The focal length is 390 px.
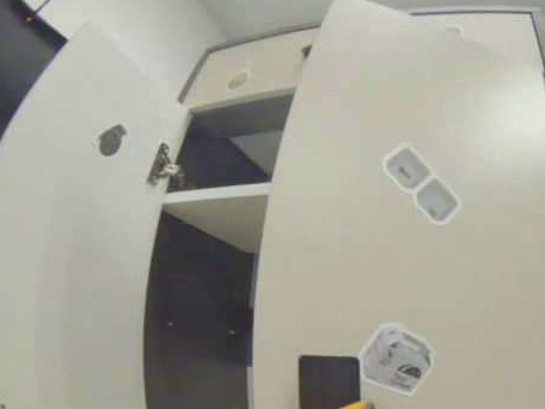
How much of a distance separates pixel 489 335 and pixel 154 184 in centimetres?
44.9

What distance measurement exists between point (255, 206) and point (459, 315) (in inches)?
11.95

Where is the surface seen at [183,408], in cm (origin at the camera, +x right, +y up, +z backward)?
(-16.7, -31.0, -48.4)

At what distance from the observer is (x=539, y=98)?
0.320 meters

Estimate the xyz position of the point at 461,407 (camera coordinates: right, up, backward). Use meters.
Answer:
(0.123, -0.169, -0.216)

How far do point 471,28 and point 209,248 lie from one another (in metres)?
0.542

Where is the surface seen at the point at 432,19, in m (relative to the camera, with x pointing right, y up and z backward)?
(0.197, 0.322, -0.481)

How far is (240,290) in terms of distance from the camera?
68.5 centimetres

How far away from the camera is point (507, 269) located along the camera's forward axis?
25.3 centimetres

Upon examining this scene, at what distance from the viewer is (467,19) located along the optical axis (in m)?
0.451

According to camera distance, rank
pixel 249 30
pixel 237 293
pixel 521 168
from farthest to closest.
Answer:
pixel 249 30 → pixel 237 293 → pixel 521 168

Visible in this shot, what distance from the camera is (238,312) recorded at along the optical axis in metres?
0.668

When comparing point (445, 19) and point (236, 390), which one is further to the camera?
point (236, 390)

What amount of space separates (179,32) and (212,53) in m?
1.198

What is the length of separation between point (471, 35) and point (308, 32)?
0.827ft

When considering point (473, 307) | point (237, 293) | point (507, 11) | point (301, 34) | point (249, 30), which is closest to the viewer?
point (473, 307)

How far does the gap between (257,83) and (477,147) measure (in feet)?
1.133

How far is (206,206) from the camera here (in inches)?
20.04

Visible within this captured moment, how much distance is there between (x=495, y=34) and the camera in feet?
1.356

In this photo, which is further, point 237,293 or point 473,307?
point 237,293

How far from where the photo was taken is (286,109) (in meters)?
0.553

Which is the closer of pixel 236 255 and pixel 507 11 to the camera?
pixel 507 11

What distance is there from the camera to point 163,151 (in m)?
0.521
